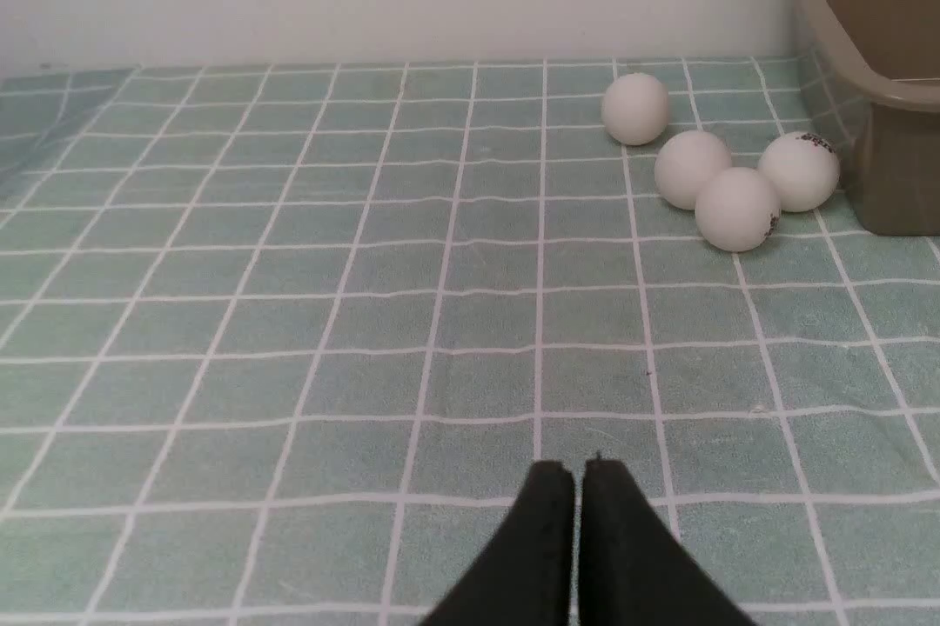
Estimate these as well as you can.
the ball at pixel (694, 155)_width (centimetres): 3.9
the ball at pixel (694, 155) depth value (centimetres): 39.4
